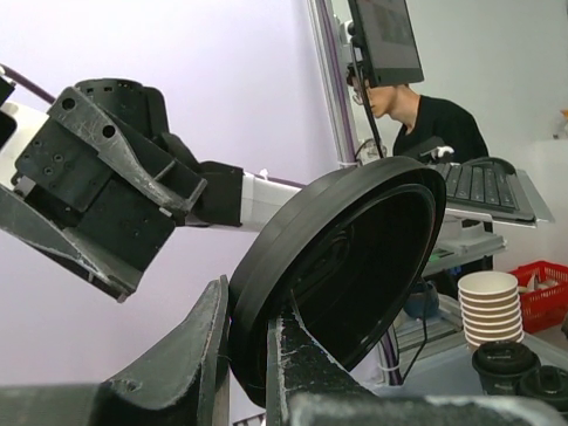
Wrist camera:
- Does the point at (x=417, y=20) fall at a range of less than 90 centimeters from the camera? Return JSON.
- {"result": false}
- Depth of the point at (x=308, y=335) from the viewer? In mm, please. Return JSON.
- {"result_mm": 101}
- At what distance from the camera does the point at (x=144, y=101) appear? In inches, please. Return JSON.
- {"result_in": 14.7}
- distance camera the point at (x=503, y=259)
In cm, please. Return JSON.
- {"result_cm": 265.4}
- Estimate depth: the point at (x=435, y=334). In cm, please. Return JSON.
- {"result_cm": 98.9}
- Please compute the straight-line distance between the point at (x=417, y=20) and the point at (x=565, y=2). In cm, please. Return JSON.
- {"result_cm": 92.1}
